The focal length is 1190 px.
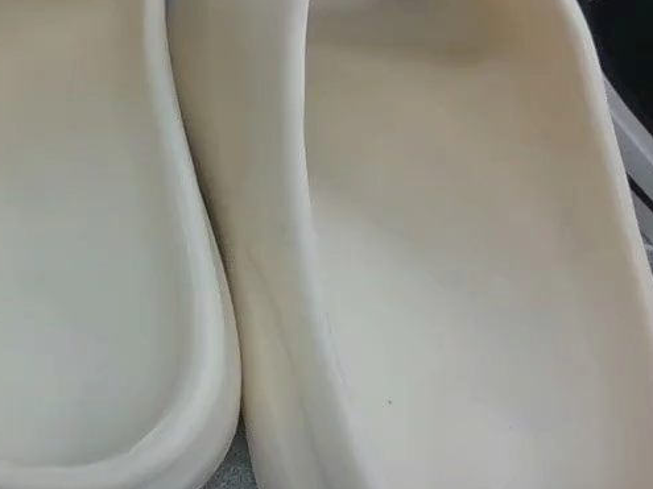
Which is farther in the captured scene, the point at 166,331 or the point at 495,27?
the point at 495,27

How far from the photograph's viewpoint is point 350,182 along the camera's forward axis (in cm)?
31.6

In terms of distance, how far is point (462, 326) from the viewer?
0.284m

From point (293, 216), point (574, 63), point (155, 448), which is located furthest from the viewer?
point (574, 63)

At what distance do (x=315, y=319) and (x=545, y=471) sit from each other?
0.190 ft

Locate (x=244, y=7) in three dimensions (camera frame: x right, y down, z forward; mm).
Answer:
(-20, -59, 299)

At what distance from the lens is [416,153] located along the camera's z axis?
0.329 meters

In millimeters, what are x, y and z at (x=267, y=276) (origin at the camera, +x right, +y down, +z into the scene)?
(-13, 7, 266)

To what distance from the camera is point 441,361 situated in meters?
0.274

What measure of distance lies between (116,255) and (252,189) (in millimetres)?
36

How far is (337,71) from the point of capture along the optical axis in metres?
0.341

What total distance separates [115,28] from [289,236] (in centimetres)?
8.7

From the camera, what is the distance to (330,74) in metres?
0.340

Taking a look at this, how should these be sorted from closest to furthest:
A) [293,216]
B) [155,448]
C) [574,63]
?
[155,448] < [293,216] < [574,63]

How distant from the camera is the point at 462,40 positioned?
1.089ft

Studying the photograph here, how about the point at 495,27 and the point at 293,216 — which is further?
the point at 495,27

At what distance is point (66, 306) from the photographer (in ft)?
0.846

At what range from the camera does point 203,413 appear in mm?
233

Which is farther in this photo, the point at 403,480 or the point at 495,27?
the point at 495,27

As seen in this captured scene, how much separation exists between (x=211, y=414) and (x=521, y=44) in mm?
135

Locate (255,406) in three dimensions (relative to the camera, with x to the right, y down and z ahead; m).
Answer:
(-0.015, 0.035, 0.254)

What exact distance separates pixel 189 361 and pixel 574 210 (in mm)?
112

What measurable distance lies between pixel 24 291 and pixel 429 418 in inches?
3.67
